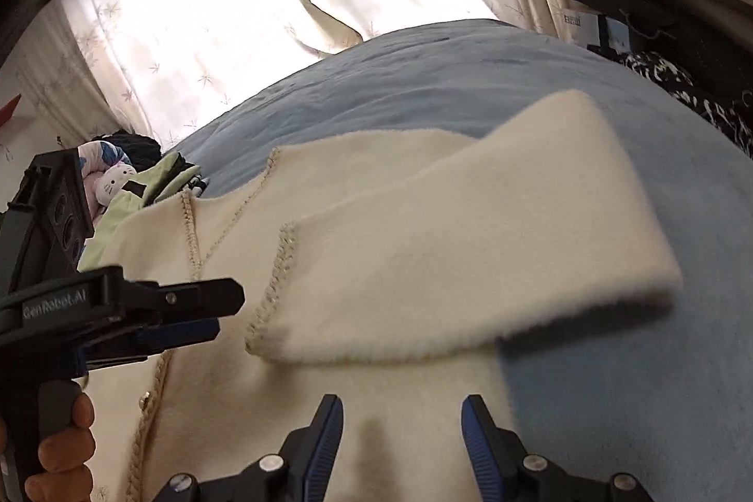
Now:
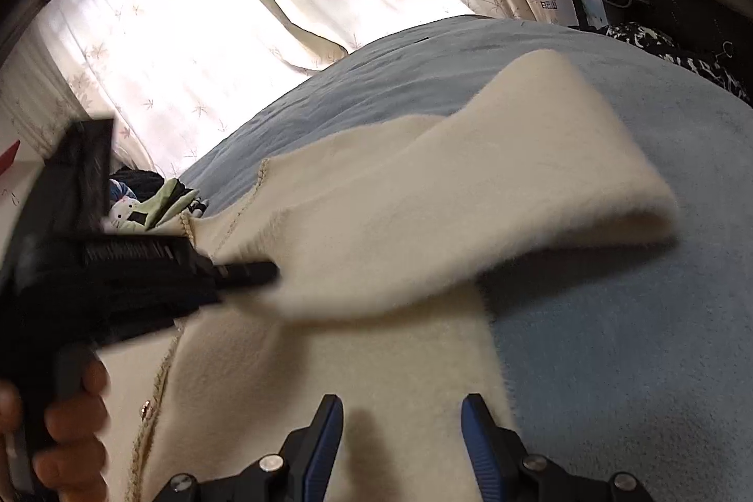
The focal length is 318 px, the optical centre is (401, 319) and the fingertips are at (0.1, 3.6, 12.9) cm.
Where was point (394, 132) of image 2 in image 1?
[415, 145]
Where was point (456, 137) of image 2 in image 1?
[483, 172]
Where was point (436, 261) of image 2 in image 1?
[457, 305]
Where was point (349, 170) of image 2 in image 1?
[367, 177]
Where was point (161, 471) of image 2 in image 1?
[164, 468]
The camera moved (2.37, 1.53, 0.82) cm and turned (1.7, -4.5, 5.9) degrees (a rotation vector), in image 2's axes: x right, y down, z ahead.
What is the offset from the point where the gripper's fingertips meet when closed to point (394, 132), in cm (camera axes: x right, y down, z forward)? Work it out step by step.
Match in image 1: (415, 145)
Lens distortion: noticeable, but triangulation still works here
With the camera's turn undone = (415, 145) rotated by (-1.7, 4.5, -5.9) degrees = (422, 155)
Disparity in x = 422 - 394 = 28 px
Pixels from centre = 422 - 401 = 21 px
Depth = (focal length × move right - pixels from centre × move ahead) / disparity = (318 × 2.37 - 21 × 0.82) / 28 = (753.66 - 17.22) / 28 = 736.44 / 28 = 26.3 cm
Right of the camera ≈ -0.7 cm
Down from the camera ≈ -17.7 cm
From the fingertips = (right, down, depth) - fingertips = (-0.7, -17.7, 26.3) - (0.1, 3.6, 12.9) = (-0.8, -21.3, 13.4) cm
Between the fingers? no
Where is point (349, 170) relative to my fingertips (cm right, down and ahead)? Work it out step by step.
Match in image 1: (367, 177)
Lens distortion: small
With the camera's turn undone = (367, 177) rotated by (-1.7, 4.5, -5.9) degrees = (379, 192)
Disparity in x = 379 - 349 = 30 px
Pixels from centre = 379 - 401 = -22 px
Depth = (focal length × move right - pixels from centre × move ahead) / disparity = (318 × 2.37 - (-22) × 0.82) / 30 = (753.66 - (-18.04)) / 30 = 771.7 / 30 = 25.7 cm
Right of the camera ≈ -4.6 cm
Down from the camera ≈ -13.3 cm
From the fingertips = (right, down, depth) - fingertips = (-4.6, -13.3, 25.7) - (0.1, 3.6, 12.9) = (-4.7, -16.9, 12.8) cm
Between the fingers? no
